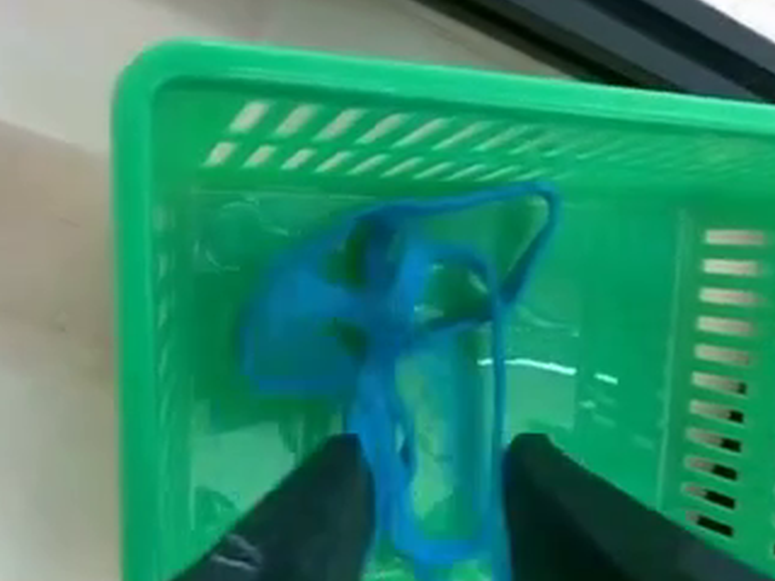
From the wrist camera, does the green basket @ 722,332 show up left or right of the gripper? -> Right
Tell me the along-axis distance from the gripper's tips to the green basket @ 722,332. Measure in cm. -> Approx. 8.3 centimetres
